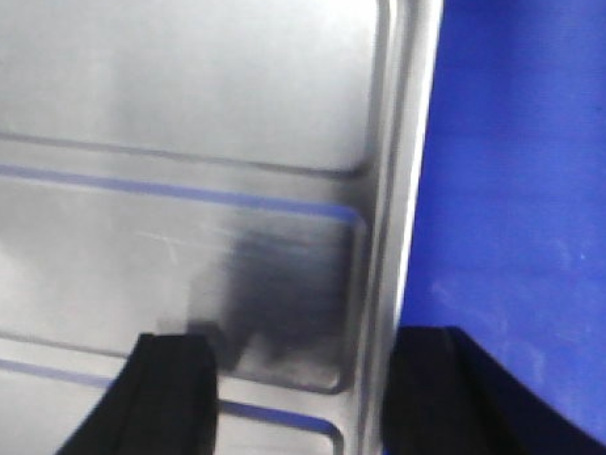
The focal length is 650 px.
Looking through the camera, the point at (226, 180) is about 13 cm away.
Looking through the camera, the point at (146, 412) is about 9 cm away.
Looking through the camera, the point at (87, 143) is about 13 cm away.
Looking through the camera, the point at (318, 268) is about 13 cm away.
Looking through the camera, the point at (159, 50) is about 12 cm away.
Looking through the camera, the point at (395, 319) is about 12 cm away.
